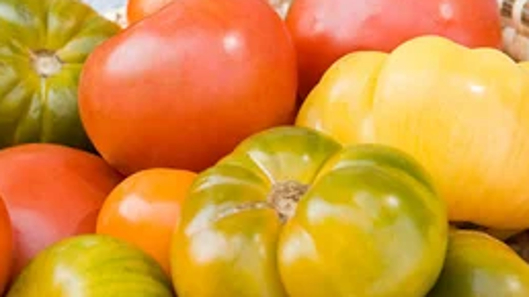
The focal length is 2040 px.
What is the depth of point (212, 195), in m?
0.75
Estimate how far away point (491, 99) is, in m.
0.78
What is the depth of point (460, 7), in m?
0.84
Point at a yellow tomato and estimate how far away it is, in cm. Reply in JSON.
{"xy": [470, 123], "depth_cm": 77.7}
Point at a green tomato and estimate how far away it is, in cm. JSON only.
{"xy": [306, 242], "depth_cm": 72.9}
